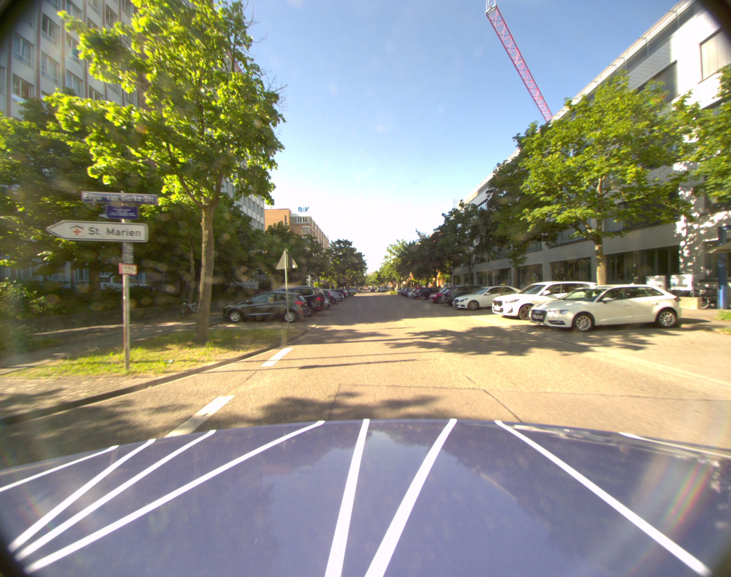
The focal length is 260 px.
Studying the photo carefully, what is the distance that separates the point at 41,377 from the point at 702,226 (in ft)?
85.2

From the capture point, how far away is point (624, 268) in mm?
17925

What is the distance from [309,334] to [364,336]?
2.28m

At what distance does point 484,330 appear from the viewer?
31.0ft

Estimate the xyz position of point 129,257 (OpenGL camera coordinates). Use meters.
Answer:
(-13.56, 1.93, -14.68)

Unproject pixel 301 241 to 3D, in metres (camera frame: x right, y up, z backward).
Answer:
(-9.76, 7.43, -38.56)

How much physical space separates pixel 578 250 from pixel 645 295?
1625 cm

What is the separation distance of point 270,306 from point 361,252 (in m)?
43.7

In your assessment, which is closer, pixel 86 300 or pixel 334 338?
pixel 334 338

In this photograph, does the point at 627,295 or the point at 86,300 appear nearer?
the point at 627,295

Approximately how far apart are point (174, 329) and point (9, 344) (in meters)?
4.13

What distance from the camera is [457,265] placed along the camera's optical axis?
42374 millimetres

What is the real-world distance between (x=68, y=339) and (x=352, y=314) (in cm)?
1201

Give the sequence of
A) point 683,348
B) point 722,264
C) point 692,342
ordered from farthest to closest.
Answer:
point 722,264 > point 692,342 > point 683,348

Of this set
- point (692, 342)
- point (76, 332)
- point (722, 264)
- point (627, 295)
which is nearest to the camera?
point (692, 342)

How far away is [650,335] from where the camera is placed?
7.62m

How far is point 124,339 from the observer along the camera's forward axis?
8406mm

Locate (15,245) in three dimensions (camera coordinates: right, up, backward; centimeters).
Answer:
(-1510, 198, -1105)

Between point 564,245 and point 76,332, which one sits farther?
point 564,245

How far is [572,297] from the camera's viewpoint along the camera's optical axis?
369 inches

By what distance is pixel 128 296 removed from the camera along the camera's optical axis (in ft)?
48.9

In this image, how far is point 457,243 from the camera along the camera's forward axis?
1334 inches

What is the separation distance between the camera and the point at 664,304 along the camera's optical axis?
801 cm
